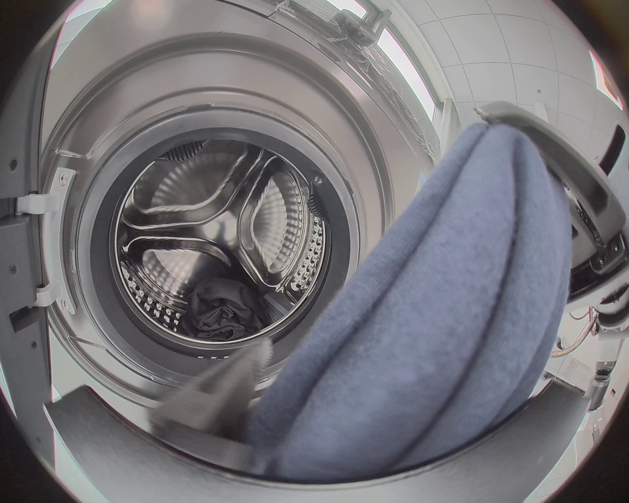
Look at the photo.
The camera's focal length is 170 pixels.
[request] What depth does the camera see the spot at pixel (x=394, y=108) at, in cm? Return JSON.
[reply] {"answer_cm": 17}
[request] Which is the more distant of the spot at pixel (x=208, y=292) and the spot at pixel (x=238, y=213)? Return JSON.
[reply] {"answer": "spot at pixel (x=238, y=213)"}
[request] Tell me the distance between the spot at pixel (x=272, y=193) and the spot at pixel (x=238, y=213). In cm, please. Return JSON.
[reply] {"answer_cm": 11}
